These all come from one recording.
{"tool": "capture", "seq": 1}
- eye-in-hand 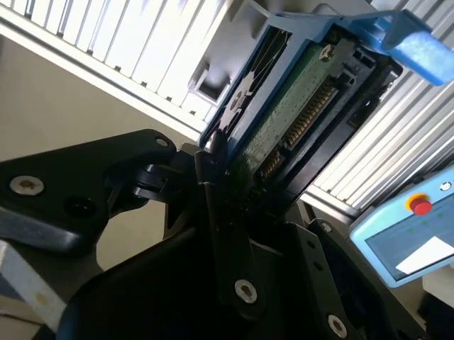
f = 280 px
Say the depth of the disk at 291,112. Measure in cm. About 10.0cm.
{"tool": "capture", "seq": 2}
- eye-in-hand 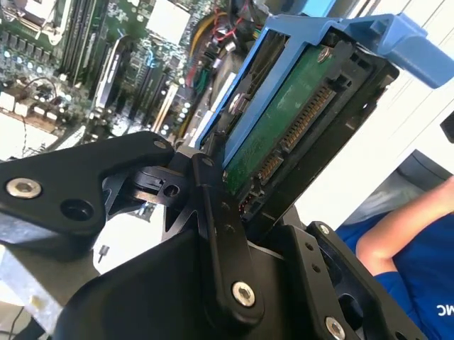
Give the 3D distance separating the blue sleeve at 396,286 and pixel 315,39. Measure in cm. 79.7cm or so.
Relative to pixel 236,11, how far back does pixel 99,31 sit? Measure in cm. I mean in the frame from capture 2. It's 5.5cm deeper.
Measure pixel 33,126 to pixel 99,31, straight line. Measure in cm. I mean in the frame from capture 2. They're about 16.8cm apart.
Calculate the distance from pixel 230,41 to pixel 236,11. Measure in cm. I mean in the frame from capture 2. It comes to 6.0cm.
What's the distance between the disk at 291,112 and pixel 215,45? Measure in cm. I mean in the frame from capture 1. The distance is about 31.3cm.
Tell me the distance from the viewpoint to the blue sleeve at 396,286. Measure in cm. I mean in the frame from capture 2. It's 70.2cm away.
